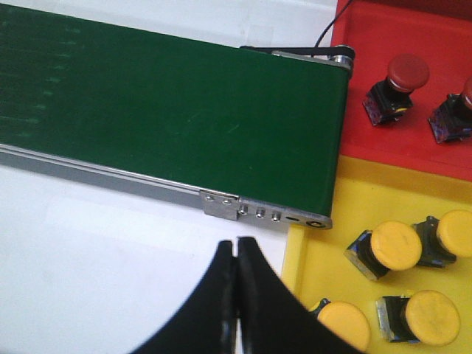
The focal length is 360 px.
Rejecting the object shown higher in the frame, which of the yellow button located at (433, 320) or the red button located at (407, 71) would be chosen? the yellow button
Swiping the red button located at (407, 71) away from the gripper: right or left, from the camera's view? right
